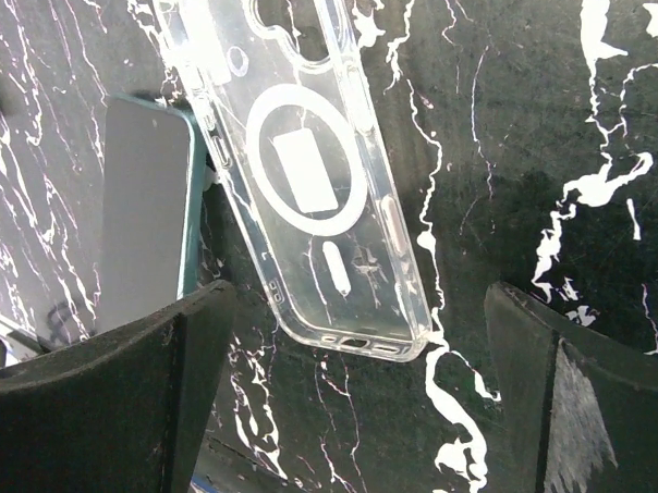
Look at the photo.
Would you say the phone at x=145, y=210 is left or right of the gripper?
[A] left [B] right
A
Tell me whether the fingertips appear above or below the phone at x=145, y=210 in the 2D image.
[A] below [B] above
A
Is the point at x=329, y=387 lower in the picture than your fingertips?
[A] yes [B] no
A
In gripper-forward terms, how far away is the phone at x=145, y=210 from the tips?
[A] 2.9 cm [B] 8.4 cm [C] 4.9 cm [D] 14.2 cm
B
